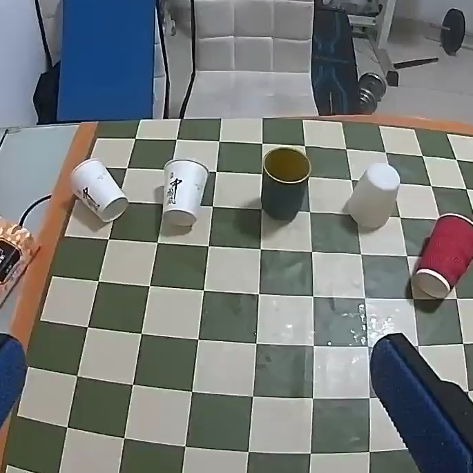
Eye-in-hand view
Question: To centre the plain white cup at (90, 181) in the photo, should the plain white cup at (90, 181) be slid right or left, as seen from the camera?
Answer: right

Question: If the dark green cup at (286, 169) were shoved sideways into the plain white cup at (90, 181), which side of the dark green cup at (286, 169) would take the hit, left or right, as the camera sees it?
Answer: left

